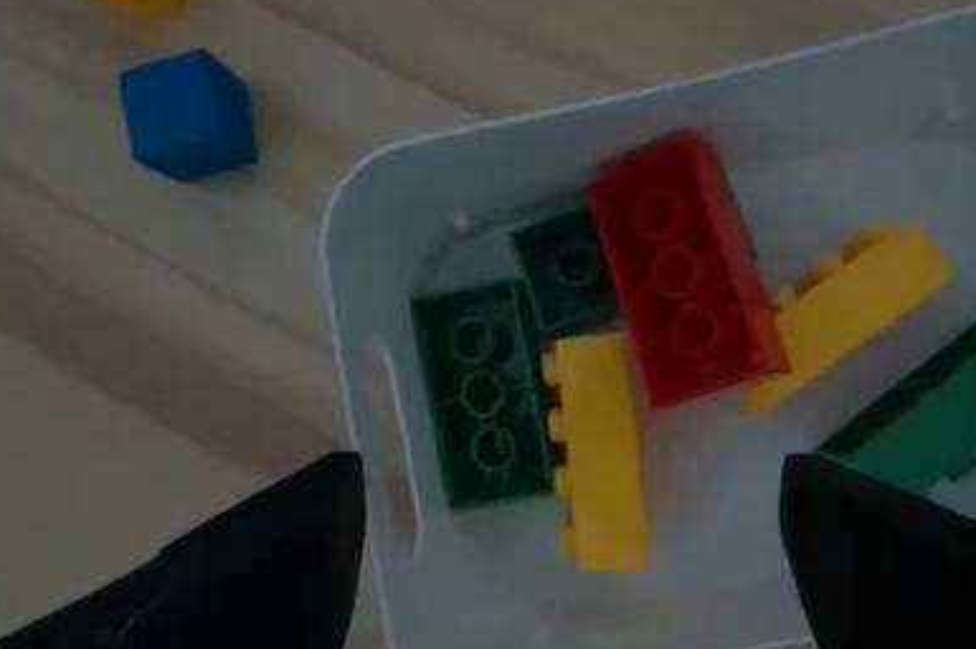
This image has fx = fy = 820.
On which side should I place a label so it stays clear of the yellow block located at (x=880, y=277), left or right?
A. left
B. right
=> A
Suppose the robot is aiming for the green brick located at (x=475, y=325) but is positioned above the yellow block located at (x=880, y=277) by mistake. To fix this, should it move right or left?
A. right
B. left
=> B
